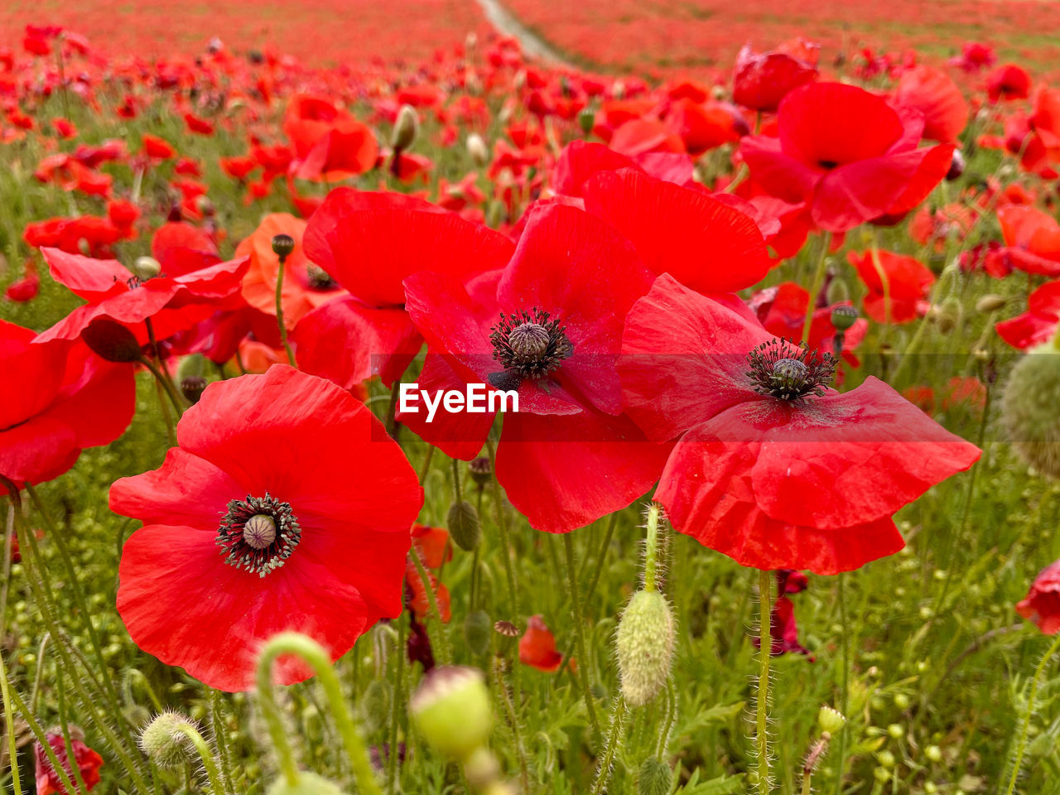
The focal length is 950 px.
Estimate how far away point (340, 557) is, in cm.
19.9
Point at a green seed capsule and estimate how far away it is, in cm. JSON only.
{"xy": [644, 647], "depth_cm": 17.6}
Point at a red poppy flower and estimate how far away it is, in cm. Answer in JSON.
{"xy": [774, 438], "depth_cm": 18.4}
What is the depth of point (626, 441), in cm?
19.9
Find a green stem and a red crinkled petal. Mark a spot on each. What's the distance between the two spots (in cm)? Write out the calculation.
Green stem: pixel (580, 635), depth: about 21.9 cm
Red crinkled petal: pixel (228, 608), depth: about 19.6 cm
Gap in the image plane: about 7.4 cm
Depth gap = 21.9 - 19.6 = 2.3 cm
Distance = sqrt(gap in the image plane^2 + depth gap^2) = sqrt(7.4^2 + 2.3^2) = 7.7 cm
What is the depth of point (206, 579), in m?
0.20
